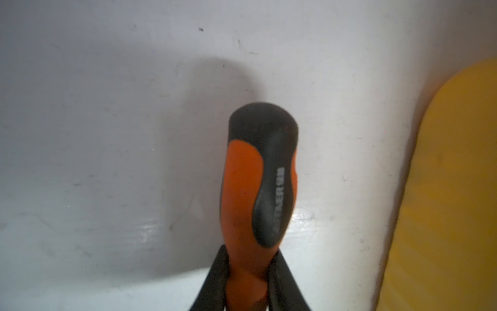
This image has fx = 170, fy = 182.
Is 6 centimeters more than the distance from the fingertips to the orange-and-black screwdriver? Reply YES or NO.
YES.
